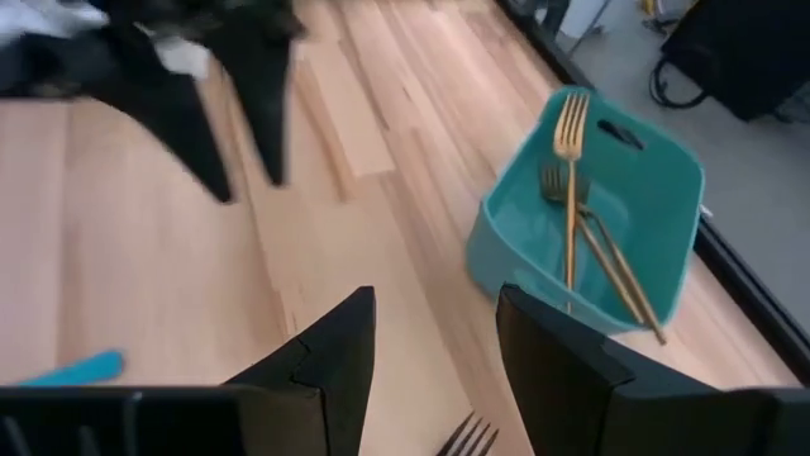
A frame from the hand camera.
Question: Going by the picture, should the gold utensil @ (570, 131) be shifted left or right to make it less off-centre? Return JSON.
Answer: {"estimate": "left"}

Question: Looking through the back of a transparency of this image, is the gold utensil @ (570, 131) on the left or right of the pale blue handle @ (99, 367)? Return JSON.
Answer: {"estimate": "left"}

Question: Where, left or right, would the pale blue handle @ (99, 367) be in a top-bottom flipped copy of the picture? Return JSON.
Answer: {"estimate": "left"}

